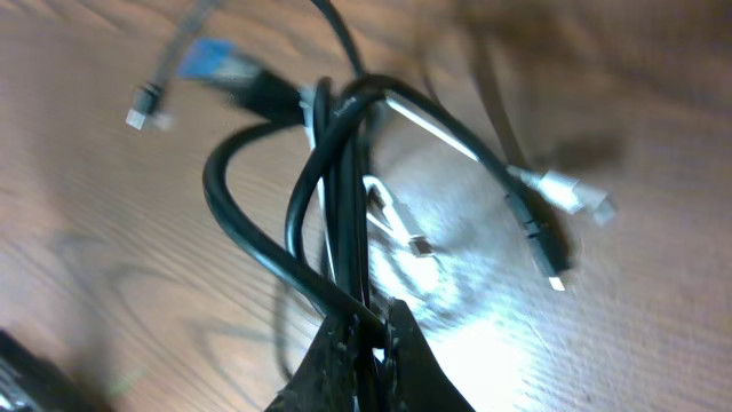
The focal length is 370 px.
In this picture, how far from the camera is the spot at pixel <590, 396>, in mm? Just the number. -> 173
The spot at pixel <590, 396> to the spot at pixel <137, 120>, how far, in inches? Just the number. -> 13.4
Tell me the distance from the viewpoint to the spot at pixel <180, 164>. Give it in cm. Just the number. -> 27.2
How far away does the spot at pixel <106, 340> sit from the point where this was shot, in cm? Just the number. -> 36.2
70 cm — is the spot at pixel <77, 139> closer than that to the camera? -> yes
